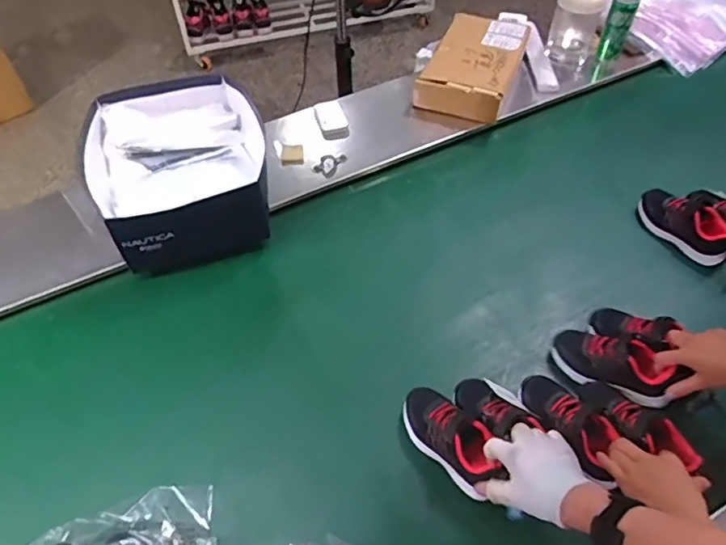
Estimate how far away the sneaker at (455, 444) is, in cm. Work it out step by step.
Opposite edges: (410, 390), (504, 479)
Real size across the view ≈ 17.4 cm
Size in pixels = √((504 - 410)² + (479 - 390)²) = 129 px
Focal length ≈ 560 px
Depth = focal length · real size / size in pixels = 560 · 17.4 / 129 = 75.5 cm
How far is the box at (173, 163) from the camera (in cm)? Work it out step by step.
Opposite edges: (173, 79), (173, 271)
Real size across the view ≈ 36.0 cm
Size in pixels = 271 - 79 = 192 px
Depth = focal length · real size / size in pixels = 560 · 36.0 / 192 = 105.0 cm
